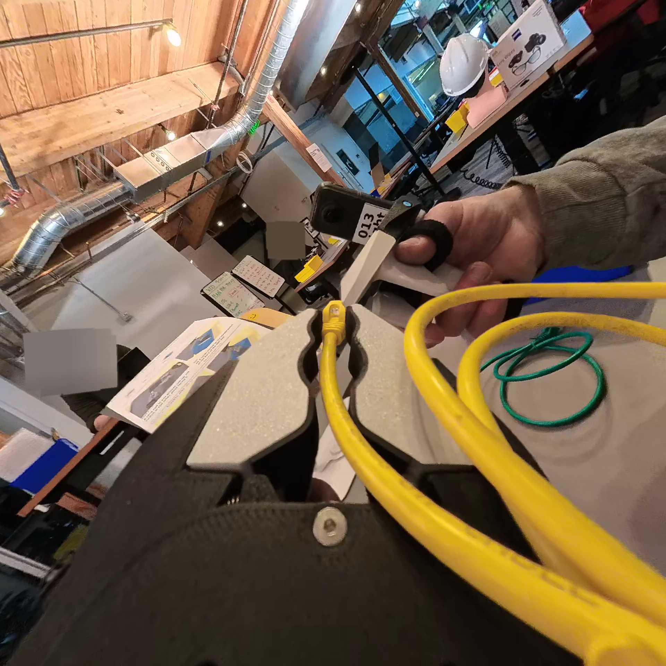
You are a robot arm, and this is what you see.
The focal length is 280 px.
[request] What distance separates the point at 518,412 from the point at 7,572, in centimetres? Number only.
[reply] 546.3
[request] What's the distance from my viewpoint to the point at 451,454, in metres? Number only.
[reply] 0.065
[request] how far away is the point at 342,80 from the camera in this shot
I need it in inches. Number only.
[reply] 124.3
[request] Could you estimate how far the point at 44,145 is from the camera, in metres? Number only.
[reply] 2.454
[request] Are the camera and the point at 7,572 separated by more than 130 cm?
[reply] yes
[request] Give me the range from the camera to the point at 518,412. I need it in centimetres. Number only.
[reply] 36.3
